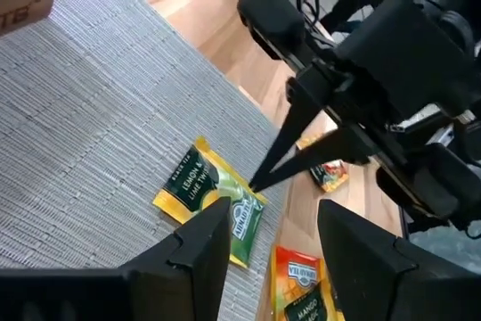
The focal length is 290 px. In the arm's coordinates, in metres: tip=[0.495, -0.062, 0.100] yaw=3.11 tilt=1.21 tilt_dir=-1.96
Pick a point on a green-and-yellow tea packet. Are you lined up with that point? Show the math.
Green-and-yellow tea packet: pixel (210, 193)
Spot straight below the gripper: (167, 273)
Error right in the picture ~ 0.016 m
Error up in the picture ~ 0.058 m
Picture right, in the arm's axes = (cos(yaw), sin(yaw)) = (cos(3.11), sin(3.11)) = (-1.000, 0.032)
Picture up, in the arm's axes = (-sin(yaw), cos(yaw)) = (-0.032, -1.000)
Move = error right * picture right + error up * picture up = 0.016 * (-1.000, 0.032) + 0.058 * (-0.032, -1.000) = (-0.018, -0.057) m
New position = tip + move = (0.495, -0.062) + (-0.018, -0.057) = (0.477, -0.119) m
Distance to move = sqrt((-0.018)**2 + (-0.057)**2) = 0.060 m
Lined up (within 0.02 m)? 0.060 >= 0.02, so no
